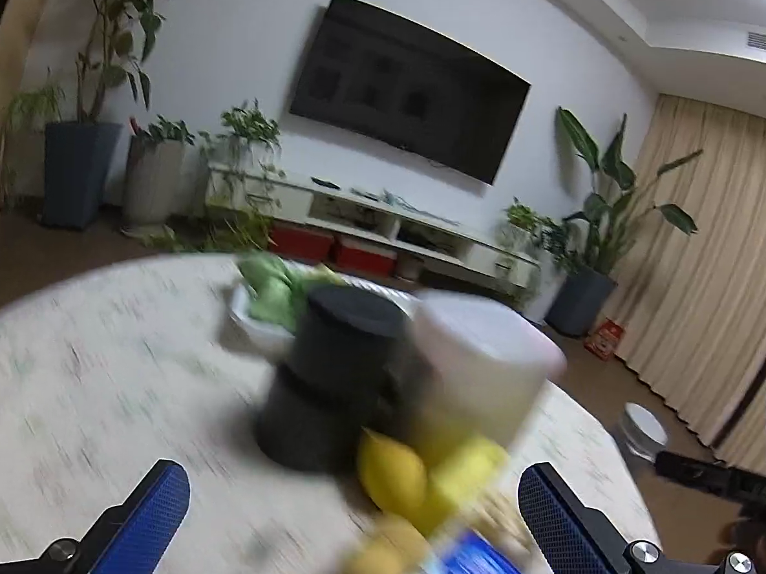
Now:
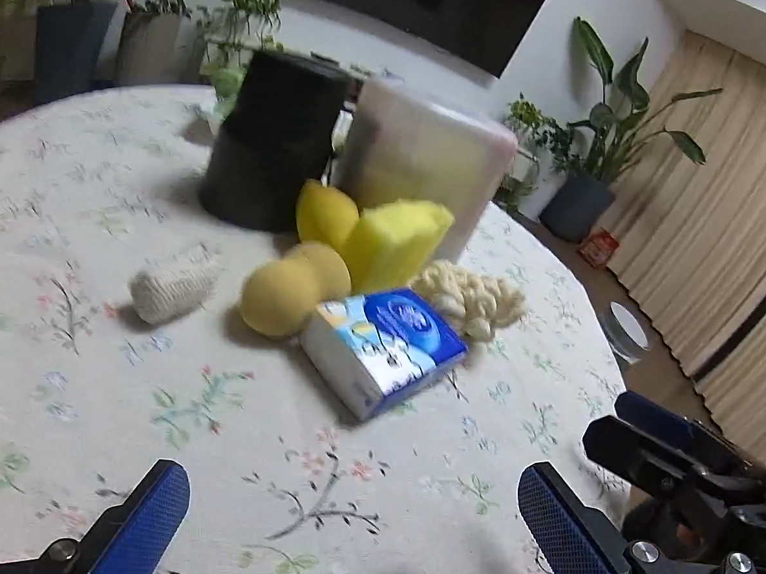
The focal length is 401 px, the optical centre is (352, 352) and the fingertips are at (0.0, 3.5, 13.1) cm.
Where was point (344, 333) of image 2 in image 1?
out of view
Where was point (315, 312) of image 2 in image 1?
out of view
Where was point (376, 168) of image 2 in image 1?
[433, 411]
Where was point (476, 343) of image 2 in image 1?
[532, 563]
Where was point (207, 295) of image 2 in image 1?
out of view
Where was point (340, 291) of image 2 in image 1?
[419, 560]
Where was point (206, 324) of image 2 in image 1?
out of view
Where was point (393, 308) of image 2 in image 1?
[466, 567]
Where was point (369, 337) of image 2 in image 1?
out of view
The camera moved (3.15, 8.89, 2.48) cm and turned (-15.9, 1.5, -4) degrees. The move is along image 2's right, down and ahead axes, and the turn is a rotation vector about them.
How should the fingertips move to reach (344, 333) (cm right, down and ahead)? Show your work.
Match in image 1: out of view, so can't triangulate
Depth by eye ≈ 17.2 cm
Right of the camera = (x - centre x) × depth / focal length = (344 - 352) × 17.2 / 401 = -0.3 cm
Down from the camera = (y - centre y) × depth / focal length = (333 - 352) × 17.2 / 401 = -0.8 cm
Offset = (right, down, depth) - fingertips = (-0.3, -0.8, 17.2) - (0.0, 3.5, 13.1) = (-0.3, -4.3, 4.1) cm
Would closing now pinch that exact spot? no
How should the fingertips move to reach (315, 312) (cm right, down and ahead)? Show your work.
Match in image 1: out of view, so can't triangulate
Depth by eye ≈ 17.9 cm
Right of the camera = (x - centre x) × depth / focal length = (315 - 352) × 17.9 / 401 = -1.7 cm
Down from the camera = (y - centre y) × depth / focal length = (312 - 352) × 17.9 / 401 = -1.8 cm
Offset = (right, down, depth) - fingertips = (-1.7, -1.8, 17.9) - (0.0, 3.5, 13.1) = (-1.7, -5.3, 4.8) cm
Would closing now pinch that exact spot? no
